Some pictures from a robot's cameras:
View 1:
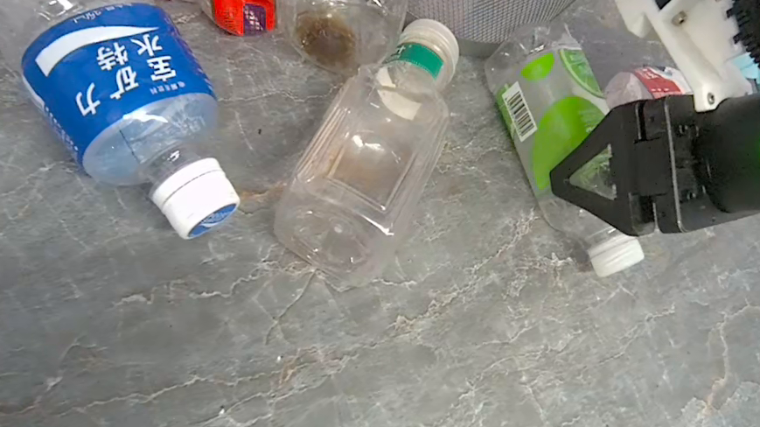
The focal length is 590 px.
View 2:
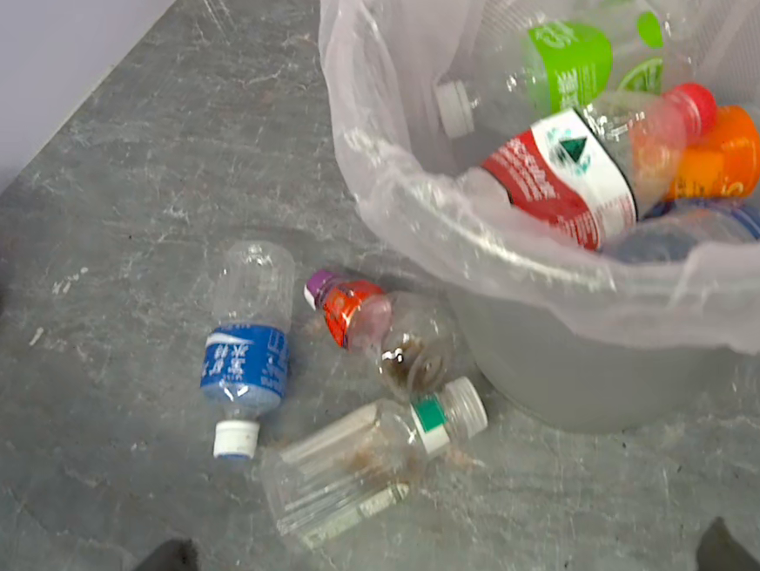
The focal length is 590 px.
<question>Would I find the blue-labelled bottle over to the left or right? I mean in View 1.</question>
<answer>left</answer>
